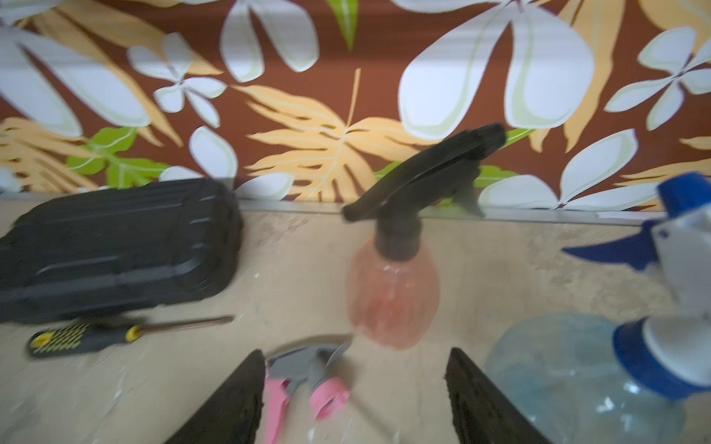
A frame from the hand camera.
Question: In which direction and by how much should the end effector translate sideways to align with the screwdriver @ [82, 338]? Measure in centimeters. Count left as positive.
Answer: 27.1

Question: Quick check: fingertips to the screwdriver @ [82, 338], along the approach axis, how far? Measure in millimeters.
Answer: 108

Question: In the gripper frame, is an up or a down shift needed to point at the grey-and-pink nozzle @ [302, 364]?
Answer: down

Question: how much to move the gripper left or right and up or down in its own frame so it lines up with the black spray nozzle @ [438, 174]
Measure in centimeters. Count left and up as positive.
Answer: -4.3, 5.0

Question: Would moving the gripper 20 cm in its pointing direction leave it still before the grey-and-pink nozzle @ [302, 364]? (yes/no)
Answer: no

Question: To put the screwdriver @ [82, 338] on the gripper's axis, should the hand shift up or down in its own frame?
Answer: down

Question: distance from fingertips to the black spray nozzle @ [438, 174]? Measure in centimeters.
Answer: 9.2

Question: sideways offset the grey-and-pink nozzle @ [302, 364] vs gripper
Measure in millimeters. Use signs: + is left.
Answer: 49

